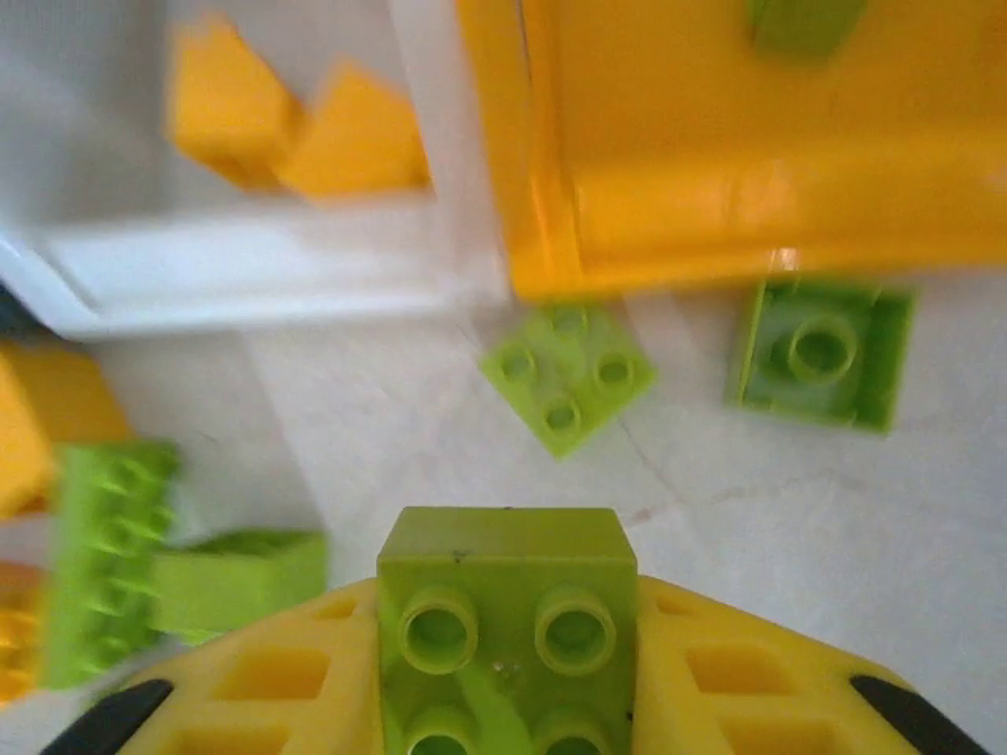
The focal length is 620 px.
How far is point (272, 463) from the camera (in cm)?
18.1
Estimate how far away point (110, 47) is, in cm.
16.9
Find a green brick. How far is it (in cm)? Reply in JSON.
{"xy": [217, 585], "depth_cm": 14.9}
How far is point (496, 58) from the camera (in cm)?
9.9
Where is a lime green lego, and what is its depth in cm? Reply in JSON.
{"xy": [509, 604], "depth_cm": 7.4}
